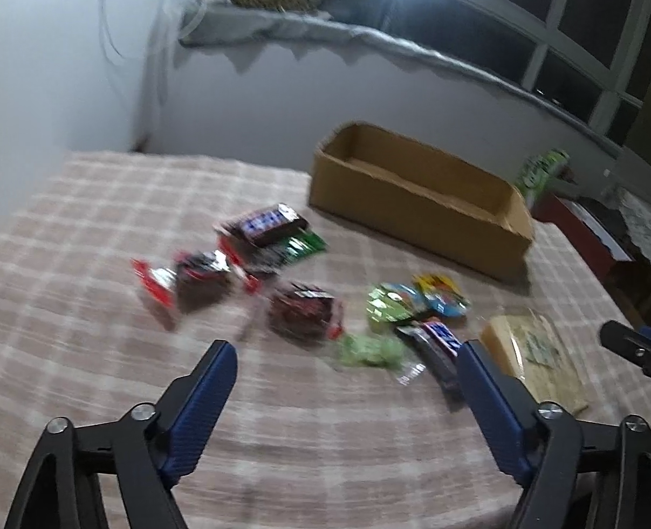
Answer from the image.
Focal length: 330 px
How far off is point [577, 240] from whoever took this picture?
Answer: 74.8 centimeters.
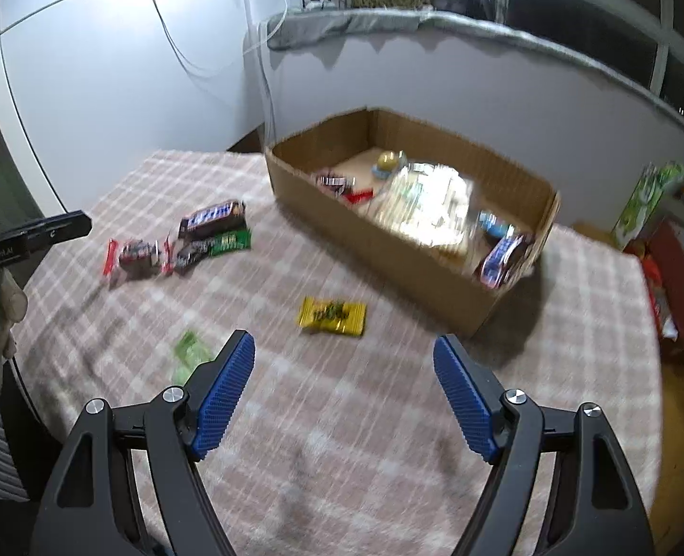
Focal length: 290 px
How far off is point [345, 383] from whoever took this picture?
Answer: 19.1 centimeters.
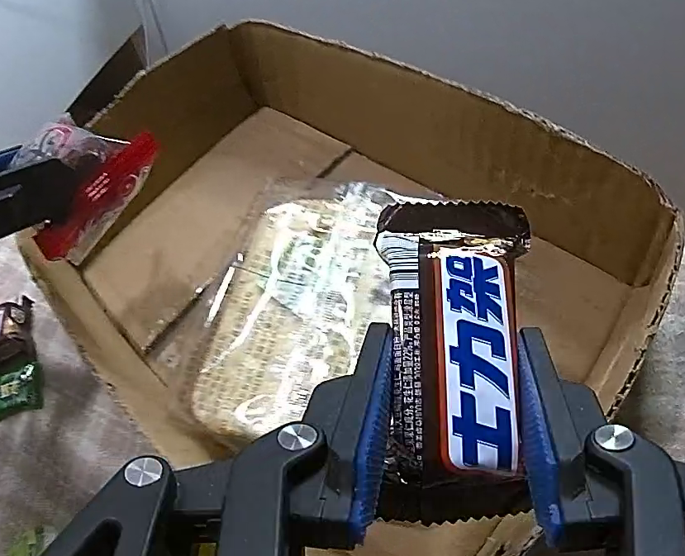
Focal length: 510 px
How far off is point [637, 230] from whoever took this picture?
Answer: 17.0 centimeters.
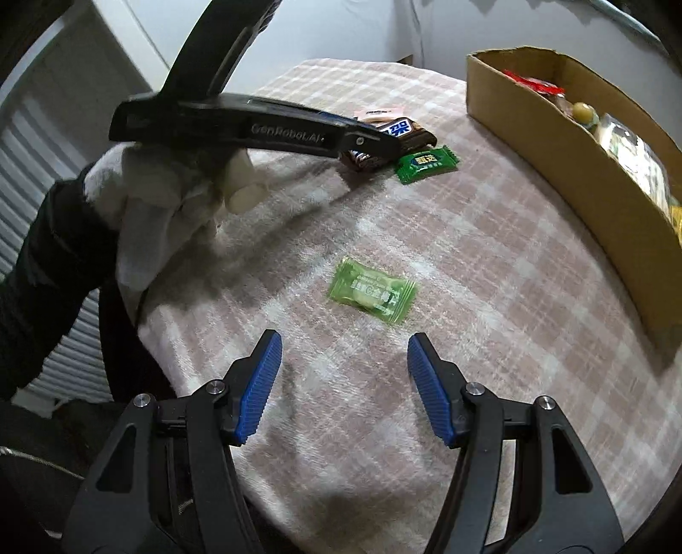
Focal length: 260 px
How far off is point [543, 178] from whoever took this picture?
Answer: 14.8 centimeters.
